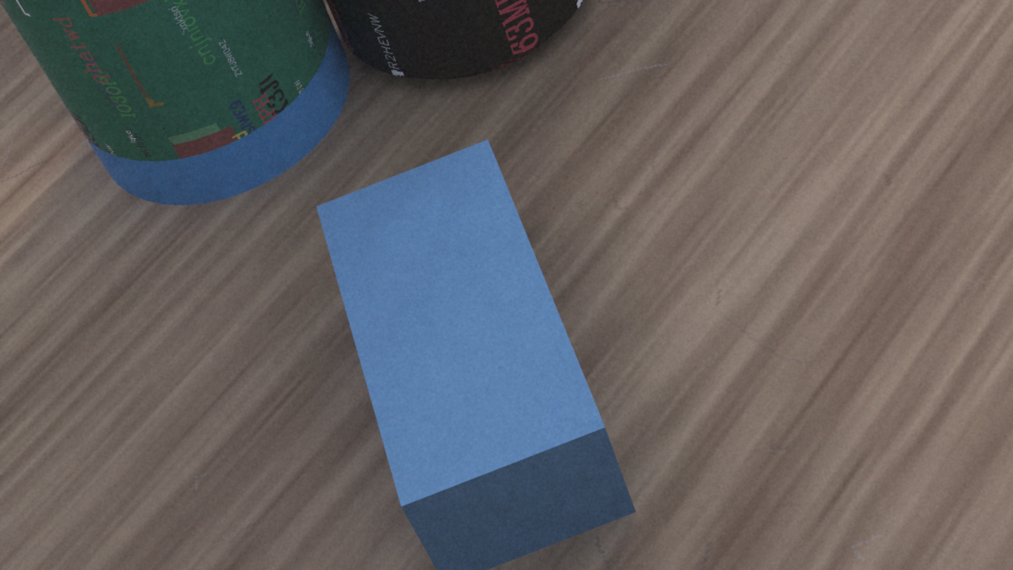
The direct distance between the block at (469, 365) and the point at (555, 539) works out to 3.5 cm.
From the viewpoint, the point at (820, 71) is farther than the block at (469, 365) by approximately 6.3 cm.
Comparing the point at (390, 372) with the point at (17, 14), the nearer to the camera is the point at (390, 372).
